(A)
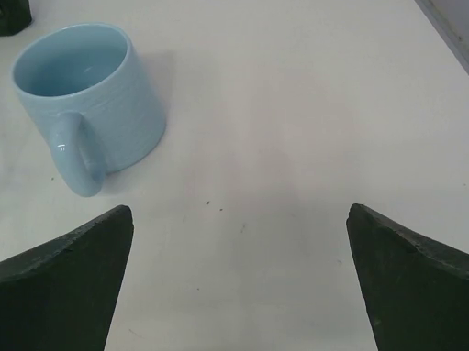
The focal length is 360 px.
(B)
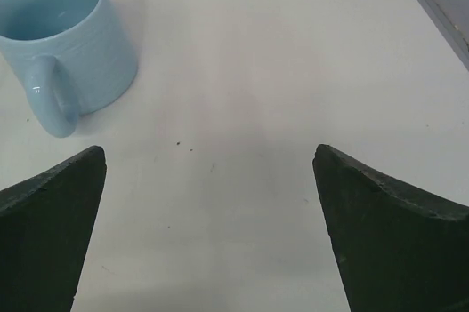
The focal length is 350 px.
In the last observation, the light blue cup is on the left.
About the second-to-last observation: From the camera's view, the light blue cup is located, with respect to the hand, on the left.
